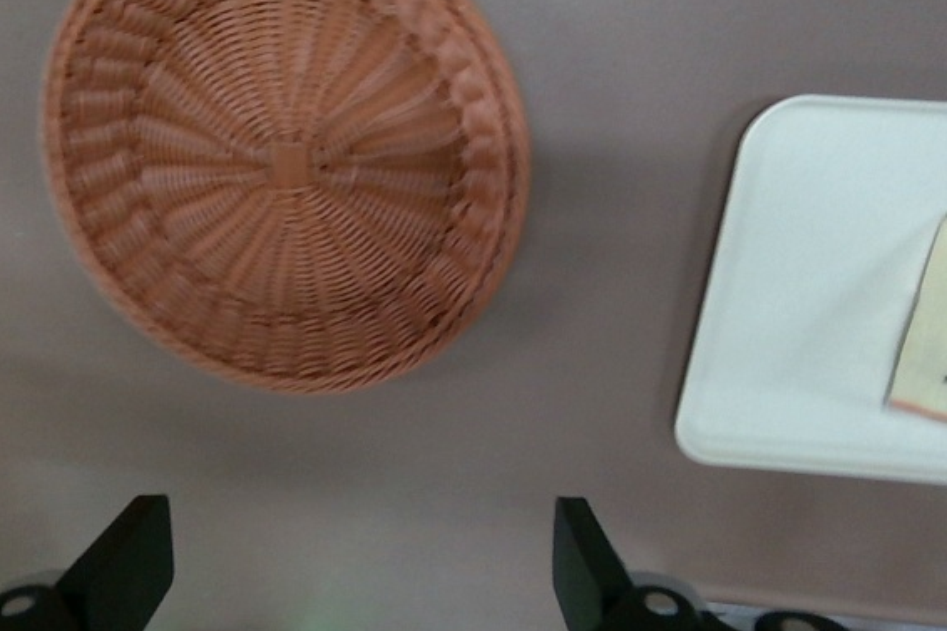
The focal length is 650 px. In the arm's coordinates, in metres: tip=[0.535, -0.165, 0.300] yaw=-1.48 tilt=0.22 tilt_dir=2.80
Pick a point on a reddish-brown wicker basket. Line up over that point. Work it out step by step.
Reddish-brown wicker basket: at (286, 163)
Where the gripper would land: (434, 223)
Gap right in the picture ~ -0.096 m
Gap up in the picture ~ 0.039 m
Picture right, in the arm's axes = (cos(yaw), sin(yaw)) = (cos(-1.48), sin(-1.48)) = (0.091, -0.996)
Picture up, in the arm's axes = (-sin(yaw), cos(yaw)) = (0.996, 0.091)
Move = gap right * picture right + gap up * picture up = -0.096 * (0.091, -0.996) + 0.039 * (0.996, 0.091) = (0.030, 0.099) m
Target = tip + move = (0.535, -0.165) + (0.030, 0.099) = (0.565, -0.066) m
Distance to move = sqrt(0.030**2 + 0.099**2) = 0.103 m
Lined up before moving (within 0.02 m)? 0.103 >= 0.02, so no
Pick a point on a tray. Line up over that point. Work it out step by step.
Tray: at (813, 288)
Where the gripper would land: (434, 223)
Gap right in the picture ~ 0.256 m
Gap up in the picture ~ -0.043 m
Picture right, in the arm's axes = (cos(yaw), sin(yaw)) = (cos(-1.48), sin(-1.48)) = (0.091, -0.996)
Picture up, in the arm's axes = (-sin(yaw), cos(yaw)) = (0.996, 0.091)
Move = gap right * picture right + gap up * picture up = 0.256 * (0.091, -0.996) + (-0.043) * (0.996, 0.091) = (-0.020, -0.259) m
Target = tip + move = (0.535, -0.165) + (-0.020, -0.259) = (0.515, -0.424) m
Distance to move = sqrt((-0.020)**2 + (-0.259)**2) = 0.260 m
Lined up before moving (within 0.02 m)? 0.260 >= 0.02, so no
